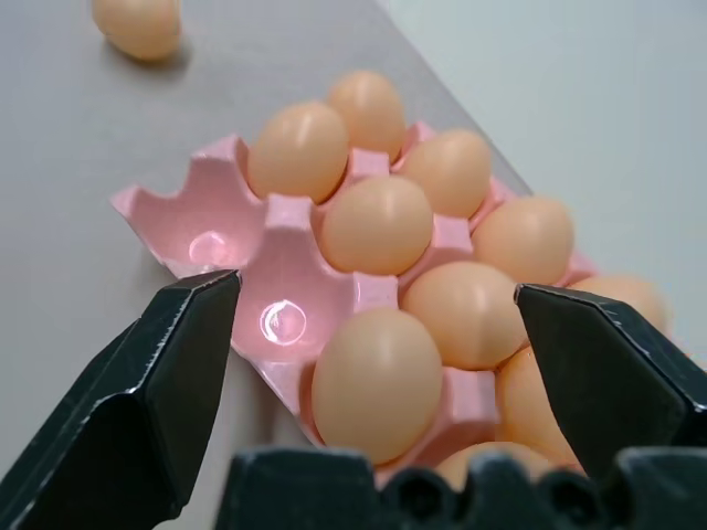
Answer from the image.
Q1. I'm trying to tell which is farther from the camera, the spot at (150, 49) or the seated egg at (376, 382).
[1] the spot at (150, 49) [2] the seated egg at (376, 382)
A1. [1] the spot at (150, 49)

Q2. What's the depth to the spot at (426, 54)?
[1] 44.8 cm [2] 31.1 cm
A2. [2] 31.1 cm

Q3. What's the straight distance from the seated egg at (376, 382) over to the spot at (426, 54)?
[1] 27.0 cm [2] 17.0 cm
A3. [1] 27.0 cm

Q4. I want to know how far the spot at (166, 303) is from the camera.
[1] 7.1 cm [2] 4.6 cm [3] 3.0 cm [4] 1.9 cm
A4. [1] 7.1 cm

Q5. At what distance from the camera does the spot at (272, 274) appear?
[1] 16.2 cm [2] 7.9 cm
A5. [1] 16.2 cm

